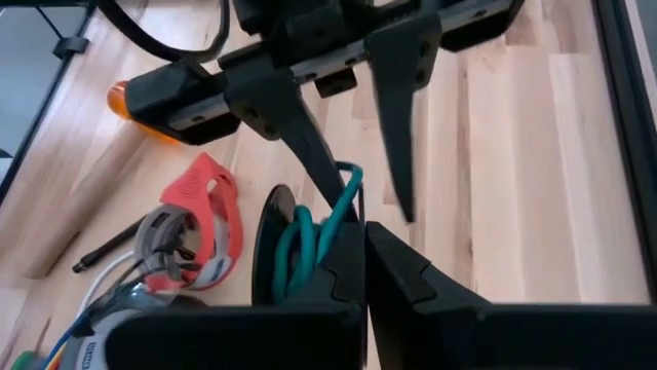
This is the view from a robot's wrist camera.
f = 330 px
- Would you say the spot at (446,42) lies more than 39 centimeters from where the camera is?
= no
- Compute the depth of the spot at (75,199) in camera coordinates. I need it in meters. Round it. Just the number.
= 0.38
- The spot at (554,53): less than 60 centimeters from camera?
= yes
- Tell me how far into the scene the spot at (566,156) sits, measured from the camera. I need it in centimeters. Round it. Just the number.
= 33
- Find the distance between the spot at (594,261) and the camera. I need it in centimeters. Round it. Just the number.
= 30
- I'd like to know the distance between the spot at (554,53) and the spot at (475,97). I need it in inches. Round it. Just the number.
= 4
